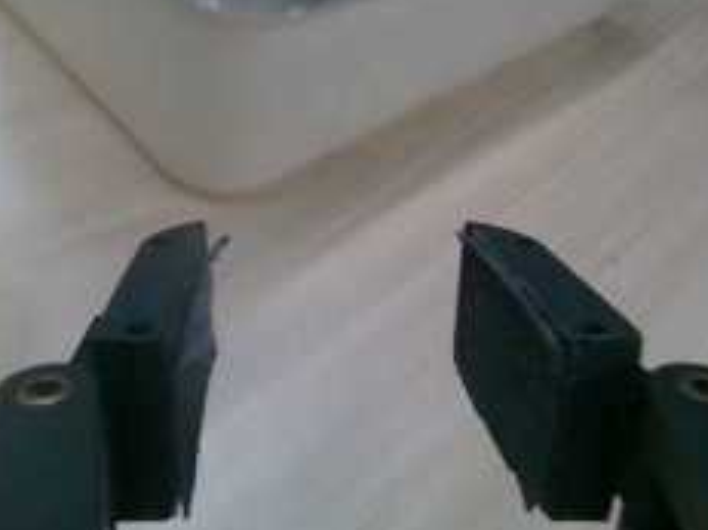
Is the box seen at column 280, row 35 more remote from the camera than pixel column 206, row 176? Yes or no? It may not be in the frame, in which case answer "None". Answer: No
